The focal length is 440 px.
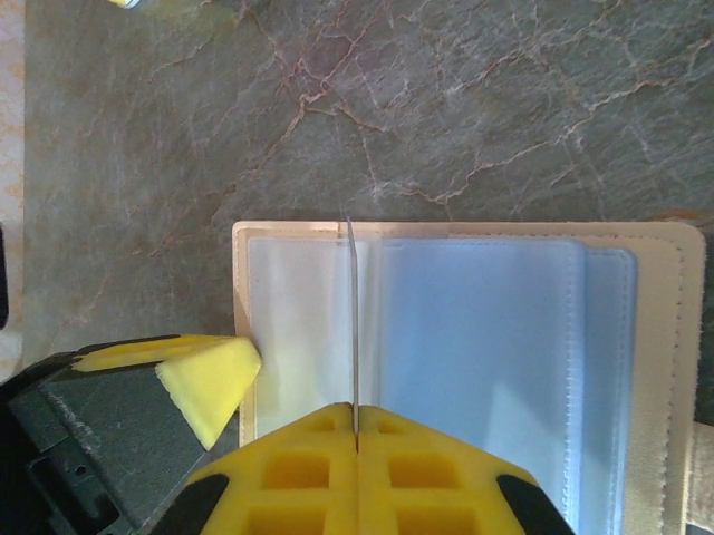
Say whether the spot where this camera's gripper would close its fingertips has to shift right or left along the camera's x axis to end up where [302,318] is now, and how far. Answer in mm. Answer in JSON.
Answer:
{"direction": "left", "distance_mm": 22}

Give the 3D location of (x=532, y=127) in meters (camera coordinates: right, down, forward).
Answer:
(0.045, -0.035, 0.113)

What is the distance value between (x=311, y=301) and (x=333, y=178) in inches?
1.79

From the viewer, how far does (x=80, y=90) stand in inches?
13.42

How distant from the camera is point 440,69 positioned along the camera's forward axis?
131mm

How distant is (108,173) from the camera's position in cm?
30.2

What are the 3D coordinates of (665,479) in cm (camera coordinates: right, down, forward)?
(6.6, 4.7, 9.4)

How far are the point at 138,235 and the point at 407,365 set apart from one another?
21.2cm

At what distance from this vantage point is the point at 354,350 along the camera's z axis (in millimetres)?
140

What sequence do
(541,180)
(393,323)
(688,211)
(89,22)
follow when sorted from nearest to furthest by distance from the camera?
(688,211) < (541,180) < (393,323) < (89,22)

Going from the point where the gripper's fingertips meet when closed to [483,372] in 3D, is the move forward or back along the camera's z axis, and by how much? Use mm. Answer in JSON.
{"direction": "forward", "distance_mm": 22}

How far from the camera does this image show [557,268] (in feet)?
0.34

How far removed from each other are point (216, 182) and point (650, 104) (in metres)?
0.18

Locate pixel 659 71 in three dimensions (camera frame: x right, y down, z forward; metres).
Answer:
(0.066, -0.042, 0.095)

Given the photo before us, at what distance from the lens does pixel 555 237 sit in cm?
10.7

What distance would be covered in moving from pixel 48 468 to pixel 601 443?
16.6 cm

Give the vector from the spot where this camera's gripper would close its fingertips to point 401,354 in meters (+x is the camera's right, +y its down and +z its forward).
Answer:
(0.012, -0.008, 0.038)

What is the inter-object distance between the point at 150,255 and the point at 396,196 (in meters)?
0.18

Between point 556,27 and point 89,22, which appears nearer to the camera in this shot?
point 556,27

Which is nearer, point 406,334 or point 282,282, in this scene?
point 406,334

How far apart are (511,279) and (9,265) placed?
0.63 metres

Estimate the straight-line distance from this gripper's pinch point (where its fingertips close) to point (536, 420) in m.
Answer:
0.04

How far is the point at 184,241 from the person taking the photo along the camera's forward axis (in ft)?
0.76

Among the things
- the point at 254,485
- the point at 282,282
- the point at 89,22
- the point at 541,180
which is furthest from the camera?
the point at 89,22

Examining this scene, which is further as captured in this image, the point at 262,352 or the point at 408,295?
the point at 262,352

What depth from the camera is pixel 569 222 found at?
0.11 metres

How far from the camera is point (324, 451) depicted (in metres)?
0.07
